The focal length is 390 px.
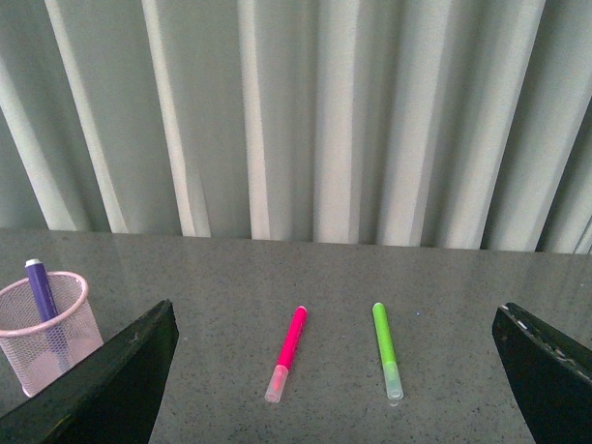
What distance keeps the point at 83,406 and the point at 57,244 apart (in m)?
0.699

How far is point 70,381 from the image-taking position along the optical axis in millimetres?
69

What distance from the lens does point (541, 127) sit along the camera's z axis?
53.8cm

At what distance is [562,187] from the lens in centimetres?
59.5

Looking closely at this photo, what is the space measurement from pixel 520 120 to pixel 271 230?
1.363 feet

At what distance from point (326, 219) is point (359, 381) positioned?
0.988 ft

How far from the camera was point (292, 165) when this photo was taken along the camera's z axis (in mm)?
627

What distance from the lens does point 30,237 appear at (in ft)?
2.219

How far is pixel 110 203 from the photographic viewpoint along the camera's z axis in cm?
65.7

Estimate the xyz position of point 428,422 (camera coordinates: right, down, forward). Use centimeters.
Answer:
(12.5, 19.0, 36.0)

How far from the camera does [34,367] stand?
1.132 ft

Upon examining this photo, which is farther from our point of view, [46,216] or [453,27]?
[46,216]

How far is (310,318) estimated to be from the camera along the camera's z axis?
0.487 meters

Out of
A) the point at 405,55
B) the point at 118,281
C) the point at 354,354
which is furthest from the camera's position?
the point at 118,281

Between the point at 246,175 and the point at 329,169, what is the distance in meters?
0.144

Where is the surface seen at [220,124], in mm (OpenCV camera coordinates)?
(-119, -153, 607)

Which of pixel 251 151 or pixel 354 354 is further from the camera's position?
pixel 251 151

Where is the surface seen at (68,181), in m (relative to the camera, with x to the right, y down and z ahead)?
(-0.395, -0.070, 0.665)

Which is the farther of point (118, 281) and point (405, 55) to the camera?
point (118, 281)

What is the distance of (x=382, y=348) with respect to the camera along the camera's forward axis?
0.428 metres

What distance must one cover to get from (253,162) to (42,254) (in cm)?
38.2

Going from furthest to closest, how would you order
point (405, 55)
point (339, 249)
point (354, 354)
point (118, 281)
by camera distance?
point (339, 249) > point (118, 281) > point (405, 55) > point (354, 354)

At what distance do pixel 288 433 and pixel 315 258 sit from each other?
0.974 ft
